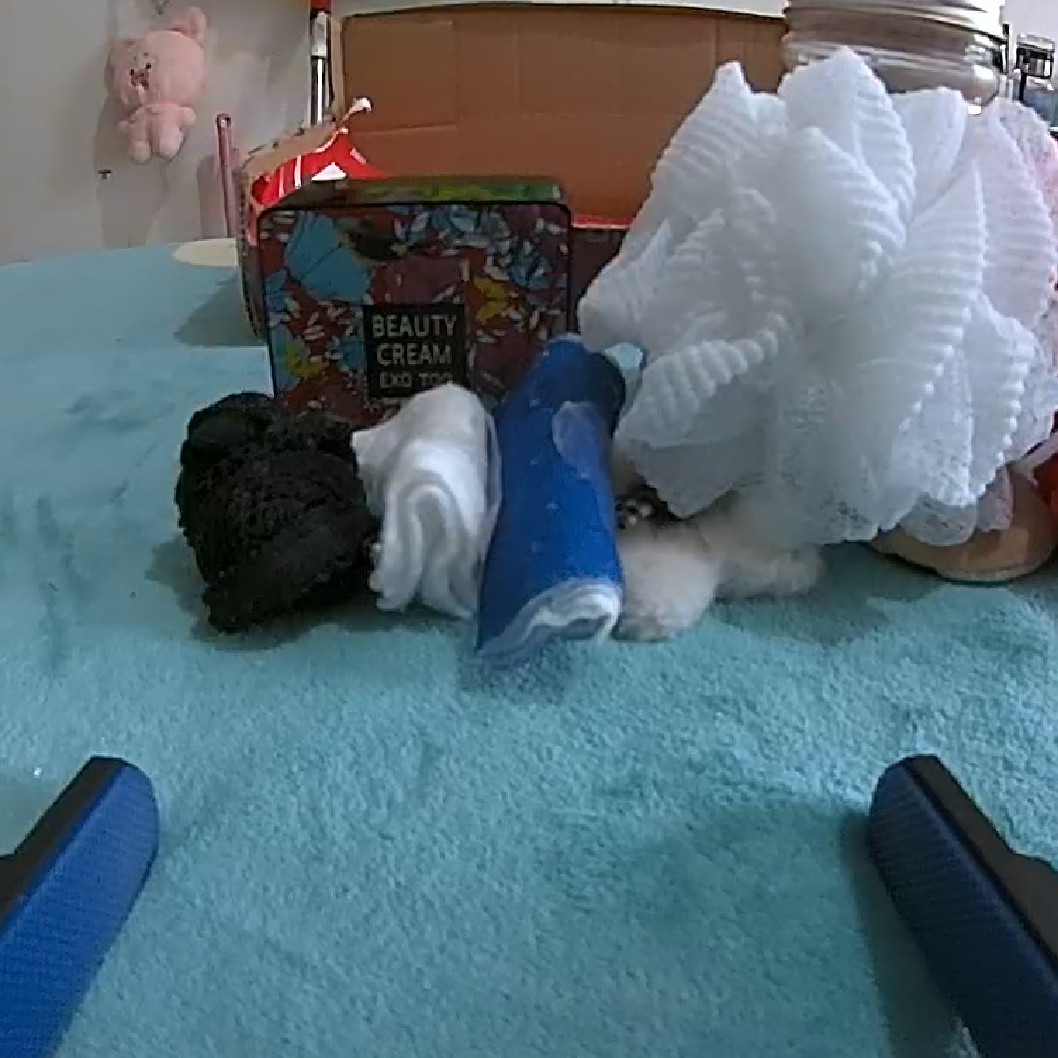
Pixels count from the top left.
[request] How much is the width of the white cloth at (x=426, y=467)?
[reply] Something like 2.2 centimetres.
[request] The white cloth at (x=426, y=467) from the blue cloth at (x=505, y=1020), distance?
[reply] Just about 8.9 centimetres.
